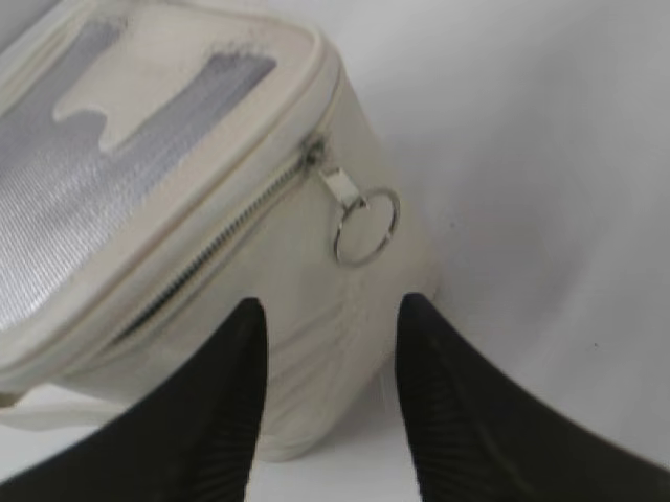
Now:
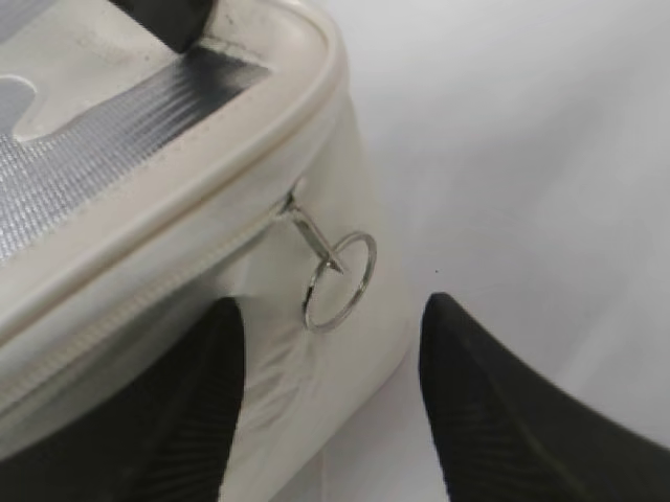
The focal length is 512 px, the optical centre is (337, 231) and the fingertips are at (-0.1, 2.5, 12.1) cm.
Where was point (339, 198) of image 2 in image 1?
[356, 159]
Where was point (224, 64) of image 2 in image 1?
[241, 65]
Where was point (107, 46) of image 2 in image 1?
[154, 66]
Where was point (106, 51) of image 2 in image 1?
[154, 70]
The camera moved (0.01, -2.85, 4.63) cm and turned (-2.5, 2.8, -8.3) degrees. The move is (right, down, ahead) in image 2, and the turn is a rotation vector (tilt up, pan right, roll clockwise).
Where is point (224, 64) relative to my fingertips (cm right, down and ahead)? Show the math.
Same point in image 1: (241, 65)
Lens distortion: small
Without the rotation = (241, 65) rotated by (2.5, -2.8, 8.3) degrees = (241, 24)
Disparity in y = 24 − 64 = -40 px
Pixels from centre = 24 − 231 = -207 px
Depth = (focal length × move down − pixels from centre × move ahead) / disparity = (512 × (-2.85) − (-207) × 4.63) / (-40) = (-1459.2 − (-958.41)) / (-40) = -500.79 / (-40) = 12.5 cm
Right of the camera = (x − centre x) × depth / focal length = (224 − 337) × 12.5 / 512 = -2.8 cm
Down from the camera = (y − centre y) × depth / focal length = (64 − 231) × 12.5 / 512 = -4.1 cm
Offset = (right, down, depth) − fingertips = (-2.8, -4.1, 12.5) − (-0.1, 2.5, 12.1) = (-2.7, -6.6, 0.4) cm
Between the fingers? no
